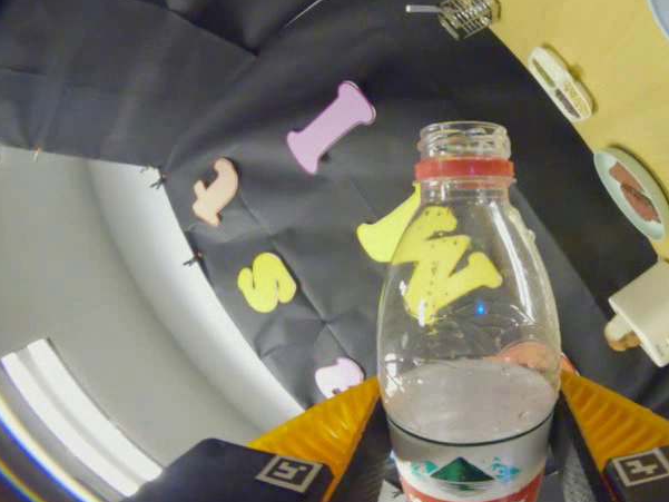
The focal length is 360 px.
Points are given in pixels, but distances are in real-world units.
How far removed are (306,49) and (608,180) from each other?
0.957m

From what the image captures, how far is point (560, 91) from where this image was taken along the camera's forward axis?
1.572 feet

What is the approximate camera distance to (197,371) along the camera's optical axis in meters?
1.719

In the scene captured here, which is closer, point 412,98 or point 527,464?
point 527,464

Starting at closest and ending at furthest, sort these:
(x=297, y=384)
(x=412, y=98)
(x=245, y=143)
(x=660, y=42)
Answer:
(x=660, y=42), (x=412, y=98), (x=245, y=143), (x=297, y=384)

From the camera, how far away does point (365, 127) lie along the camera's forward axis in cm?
93.4

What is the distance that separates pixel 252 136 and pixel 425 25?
671 mm

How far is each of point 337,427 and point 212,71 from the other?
1.299 m

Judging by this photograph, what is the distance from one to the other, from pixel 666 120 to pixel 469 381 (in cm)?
39.8

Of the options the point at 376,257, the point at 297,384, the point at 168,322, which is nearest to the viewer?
the point at 376,257

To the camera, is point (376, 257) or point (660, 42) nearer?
point (660, 42)

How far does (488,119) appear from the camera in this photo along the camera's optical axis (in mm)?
748

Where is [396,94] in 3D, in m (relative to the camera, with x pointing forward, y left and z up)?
(0.865, -0.137, 0.467)

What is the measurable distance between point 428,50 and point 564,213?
594 millimetres

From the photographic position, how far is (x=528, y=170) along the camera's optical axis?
71.9 centimetres

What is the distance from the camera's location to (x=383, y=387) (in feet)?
0.361

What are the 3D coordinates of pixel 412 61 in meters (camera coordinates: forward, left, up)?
(0.820, -0.164, 0.564)

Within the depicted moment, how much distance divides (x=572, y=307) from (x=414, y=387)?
838 millimetres

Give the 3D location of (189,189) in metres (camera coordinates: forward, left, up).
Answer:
(1.425, 0.624, 0.267)

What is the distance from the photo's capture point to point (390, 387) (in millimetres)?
105

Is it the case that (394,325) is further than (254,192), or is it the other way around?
(254,192)

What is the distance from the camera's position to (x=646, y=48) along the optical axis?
190 mm

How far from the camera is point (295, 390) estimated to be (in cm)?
139.6
